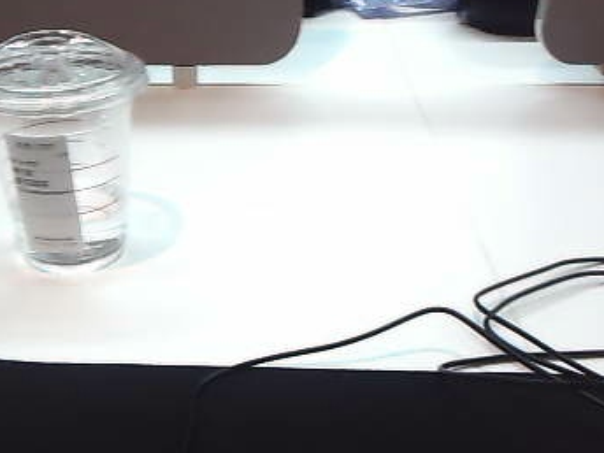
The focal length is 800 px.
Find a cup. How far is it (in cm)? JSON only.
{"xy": [51, 92], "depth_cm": 38.3}
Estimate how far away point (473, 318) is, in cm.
39.9
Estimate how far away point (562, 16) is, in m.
0.67
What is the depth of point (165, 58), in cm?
69.8
